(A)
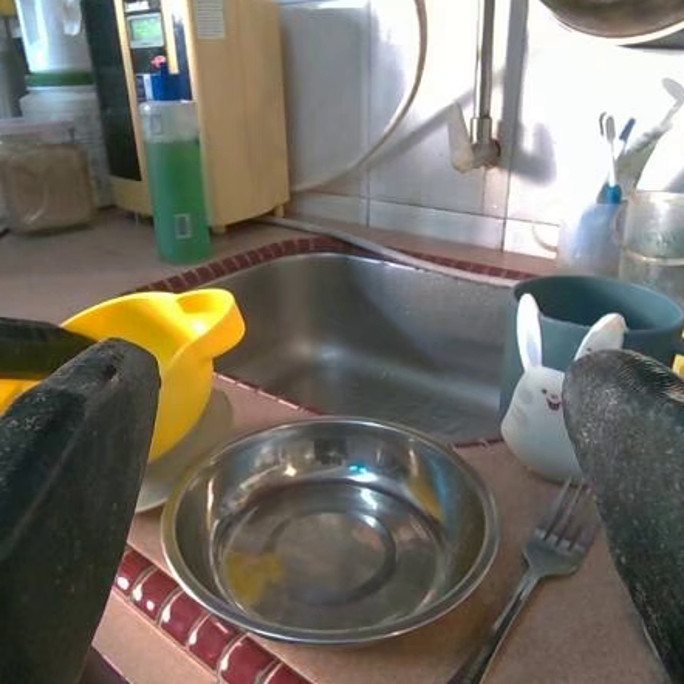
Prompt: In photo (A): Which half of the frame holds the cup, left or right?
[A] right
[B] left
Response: [A] right

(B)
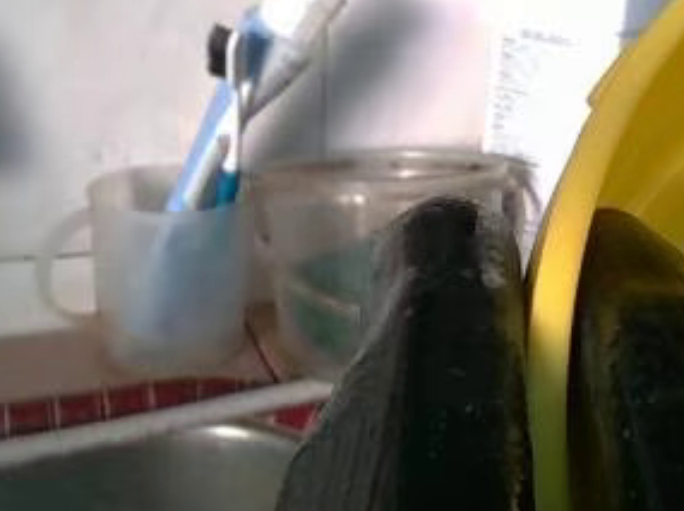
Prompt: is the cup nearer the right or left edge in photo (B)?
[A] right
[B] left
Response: [B] left

